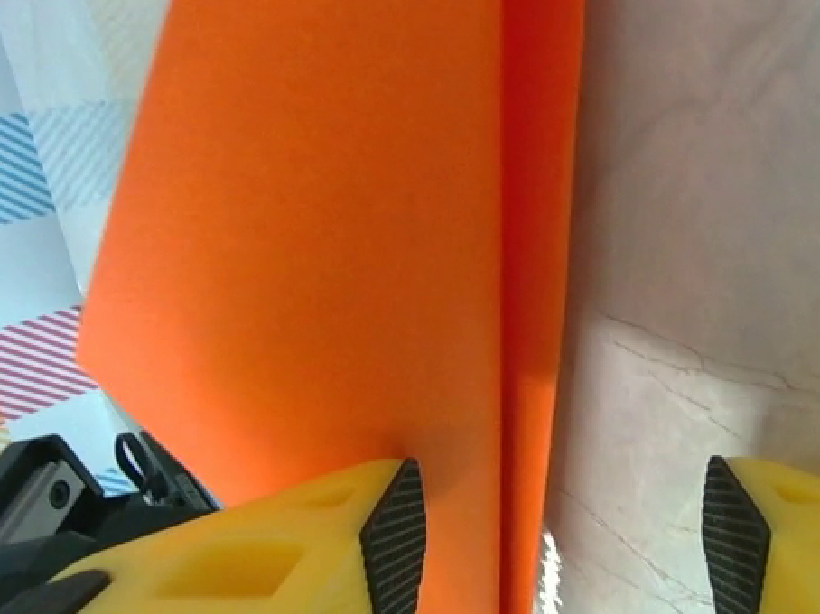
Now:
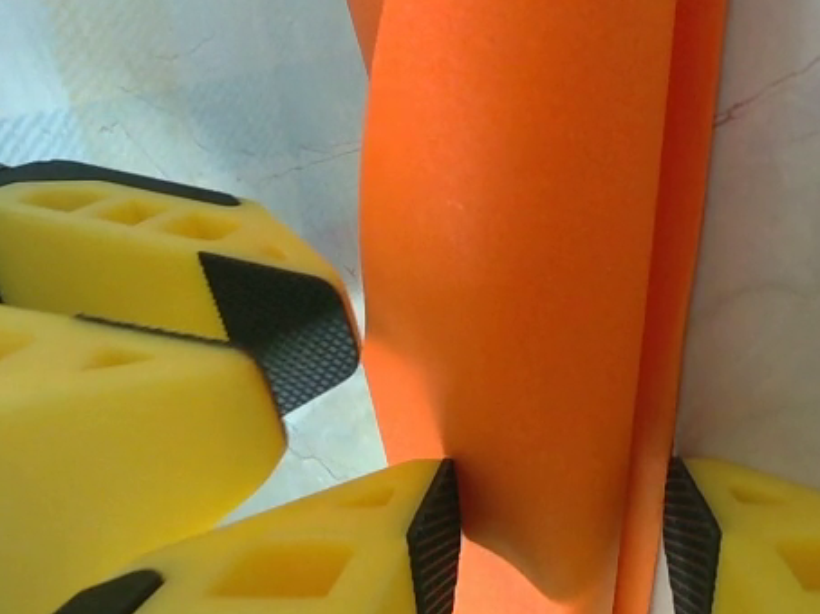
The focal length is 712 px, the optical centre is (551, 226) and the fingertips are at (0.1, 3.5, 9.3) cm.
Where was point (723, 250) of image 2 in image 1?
[643, 81]
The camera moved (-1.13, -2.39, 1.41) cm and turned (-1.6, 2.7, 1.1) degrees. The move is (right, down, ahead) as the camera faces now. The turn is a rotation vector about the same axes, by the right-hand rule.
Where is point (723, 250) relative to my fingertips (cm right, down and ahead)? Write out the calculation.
Same point in image 1: (643, 81)
Lens distortion: small
Corrected for the turn = (643, 81) rotated by (1.6, -2.7, -1.1) degrees = (607, 60)
Shift in y = 60 − 250 = -190 px
Pixels from centre = 60 − 226 = -166 px
Depth = (focal length × move down − pixels from centre × move ahead) ÷ shift = (712 × (-2.39) − (-166) × 1.41) ÷ (-190) = (-1701.68 − (-234.06)) ÷ (-190) = -1467.62 ÷ (-190) = 7.7 cm
Right of the camera = (x − centre x) × depth ÷ focal length = (723 − 551) × 7.7 ÷ 712 = 1.9 cm
Down from the camera = (y − centre y) × depth ÷ focal length = (250 − 226) × 7.7 ÷ 712 = 0.3 cm
From the fingertips = (right, down, depth) − fingertips = (1.9, 0.3, 7.7) − (0.1, 3.5, 9.3) = (1.8, -3.2, -1.6) cm
Would the fingertips close on that exact spot? no
